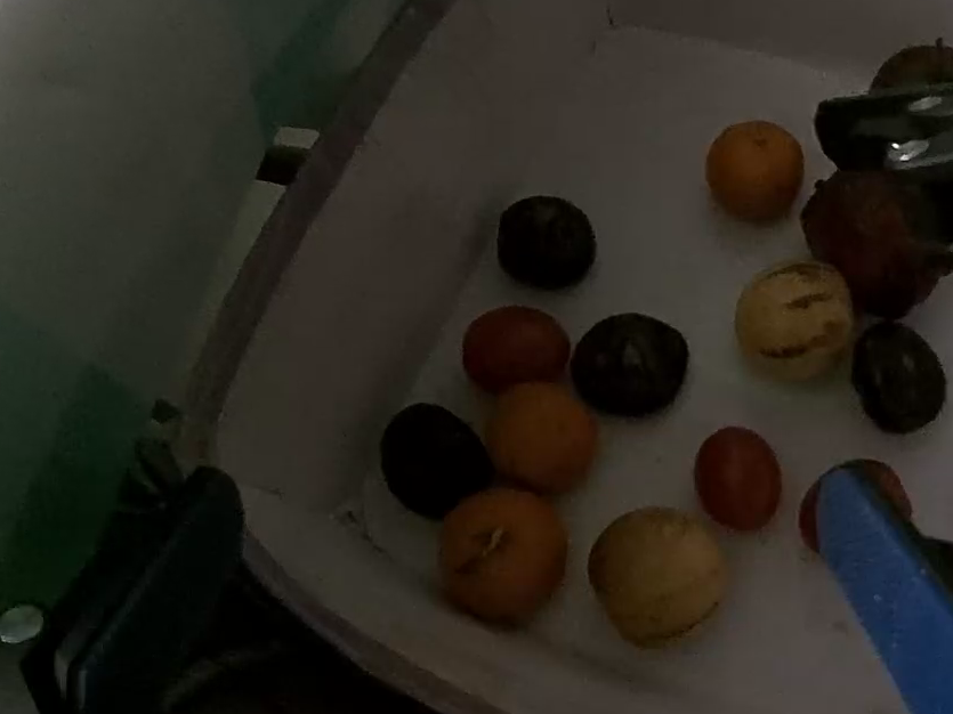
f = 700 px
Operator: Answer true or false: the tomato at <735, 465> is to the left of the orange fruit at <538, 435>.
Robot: False
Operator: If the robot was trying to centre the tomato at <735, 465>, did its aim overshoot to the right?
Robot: No
